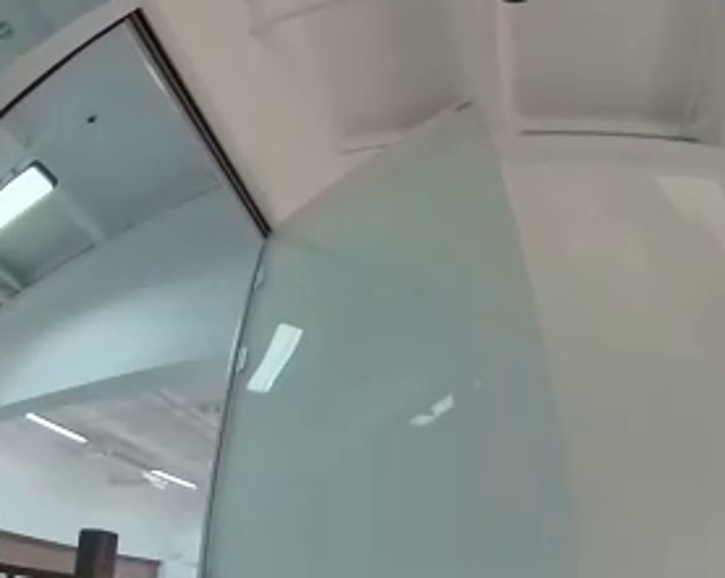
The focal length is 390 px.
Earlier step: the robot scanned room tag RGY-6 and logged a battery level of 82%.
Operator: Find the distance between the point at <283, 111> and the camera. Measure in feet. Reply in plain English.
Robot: The point at <283, 111> is at a depth of 6.1 feet.
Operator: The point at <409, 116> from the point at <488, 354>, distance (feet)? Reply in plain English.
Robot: The vector from the point at <409, 116> to the point at <488, 354> has a length of 7.8 feet.
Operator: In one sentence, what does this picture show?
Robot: It shows an upward, tilted view of a glass door panel beside an opening, with pale walls and lit ceiling fixtures around it.
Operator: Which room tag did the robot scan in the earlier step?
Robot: The robot scanned room tag RGY-6.
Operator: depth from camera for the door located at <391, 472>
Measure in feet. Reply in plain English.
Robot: From where the picture was taken, the door located at <391, 472> is about 2.0 feet away.
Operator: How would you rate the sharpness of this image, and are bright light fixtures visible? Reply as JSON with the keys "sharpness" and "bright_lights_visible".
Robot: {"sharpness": "soft", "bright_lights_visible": true}
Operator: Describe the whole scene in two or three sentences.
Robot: The camera looks up at an indoor space with pale walls and a light ceiling. A greenish, translucent glass panel stands open beside a dark-edged frame, and light reflections show on its surface. Through the opening on the left, another area with bright ceiling lights can be seen.
